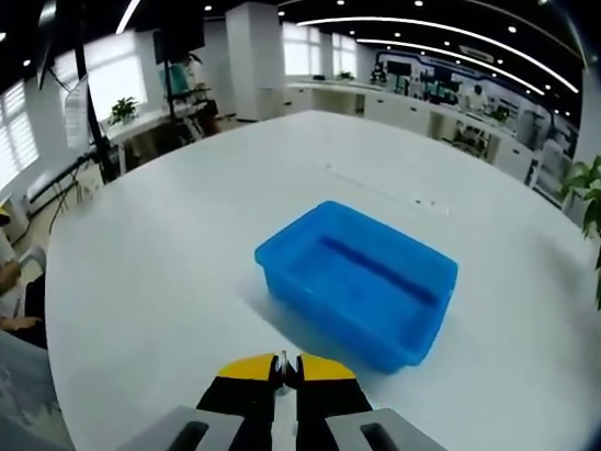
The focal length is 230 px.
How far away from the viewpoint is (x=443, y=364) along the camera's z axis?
6.23 inches

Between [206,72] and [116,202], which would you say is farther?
[206,72]

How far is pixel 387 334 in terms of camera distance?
18.8 cm

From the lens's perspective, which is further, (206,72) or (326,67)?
(326,67)

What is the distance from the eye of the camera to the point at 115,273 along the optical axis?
238 millimetres

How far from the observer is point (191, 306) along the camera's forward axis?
21.1 cm

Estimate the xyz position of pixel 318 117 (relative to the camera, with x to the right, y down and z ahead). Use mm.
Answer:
(80, -445, 887)

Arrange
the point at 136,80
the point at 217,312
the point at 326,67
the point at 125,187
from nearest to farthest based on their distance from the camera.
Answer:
1. the point at 217,312
2. the point at 125,187
3. the point at 136,80
4. the point at 326,67

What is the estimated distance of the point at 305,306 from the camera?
0.634ft

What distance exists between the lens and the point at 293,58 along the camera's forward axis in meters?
4.191

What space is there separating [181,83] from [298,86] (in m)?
1.949

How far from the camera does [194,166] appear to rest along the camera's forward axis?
1.655 feet

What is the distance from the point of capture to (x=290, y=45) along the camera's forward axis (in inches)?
155.99

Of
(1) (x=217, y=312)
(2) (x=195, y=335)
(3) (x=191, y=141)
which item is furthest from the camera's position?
(3) (x=191, y=141)

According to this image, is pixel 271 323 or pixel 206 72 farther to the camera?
pixel 206 72

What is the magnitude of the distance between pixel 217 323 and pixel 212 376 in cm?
5.6

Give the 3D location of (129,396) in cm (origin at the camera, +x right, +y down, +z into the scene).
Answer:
(-15.3, 15.3, 12.3)

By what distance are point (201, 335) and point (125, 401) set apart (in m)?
0.108

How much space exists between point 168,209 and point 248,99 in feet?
12.618

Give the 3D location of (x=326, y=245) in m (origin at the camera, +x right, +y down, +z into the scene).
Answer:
(0.031, 0.024, 0.278)

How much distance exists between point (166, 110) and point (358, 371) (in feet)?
7.768

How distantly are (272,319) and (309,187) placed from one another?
25.7 cm

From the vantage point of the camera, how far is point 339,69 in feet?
16.502
